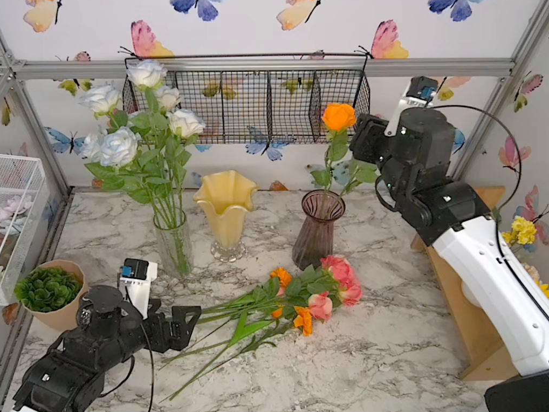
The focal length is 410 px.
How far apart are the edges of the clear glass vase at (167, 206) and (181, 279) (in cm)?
20.5
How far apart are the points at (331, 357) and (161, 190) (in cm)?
53.3
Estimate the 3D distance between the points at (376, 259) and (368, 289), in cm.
10.5
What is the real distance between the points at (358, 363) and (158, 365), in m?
0.44
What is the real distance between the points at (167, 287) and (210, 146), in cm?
41.3
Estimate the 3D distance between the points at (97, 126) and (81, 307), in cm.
40.7
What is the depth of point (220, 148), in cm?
115.7
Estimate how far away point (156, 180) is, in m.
0.83
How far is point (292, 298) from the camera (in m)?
0.96
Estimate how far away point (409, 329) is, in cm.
95.4
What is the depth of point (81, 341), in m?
0.53
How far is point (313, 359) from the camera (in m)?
0.90
